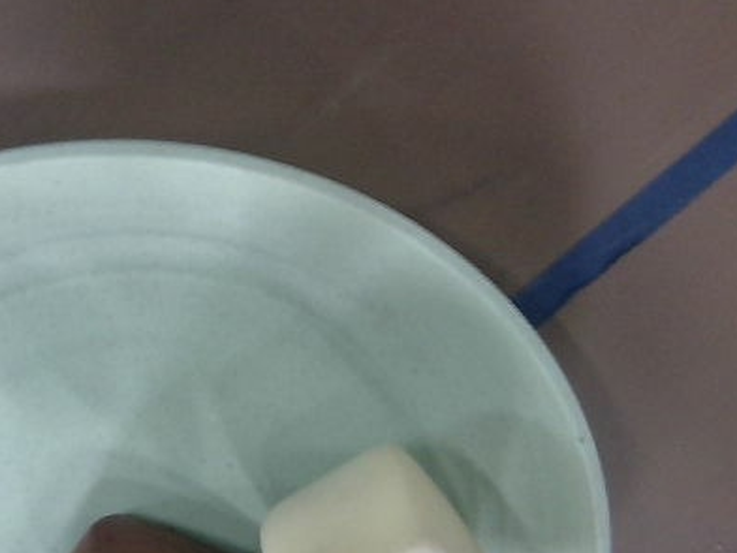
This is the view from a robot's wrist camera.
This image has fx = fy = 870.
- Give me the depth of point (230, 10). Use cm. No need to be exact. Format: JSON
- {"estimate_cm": 17}
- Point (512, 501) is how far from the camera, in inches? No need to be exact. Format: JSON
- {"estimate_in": 8}
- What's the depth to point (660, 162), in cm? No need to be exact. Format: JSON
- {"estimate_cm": 19}
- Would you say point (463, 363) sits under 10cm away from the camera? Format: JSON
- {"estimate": false}
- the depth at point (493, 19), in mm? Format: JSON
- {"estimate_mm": 176}
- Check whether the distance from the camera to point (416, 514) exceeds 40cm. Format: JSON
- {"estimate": false}
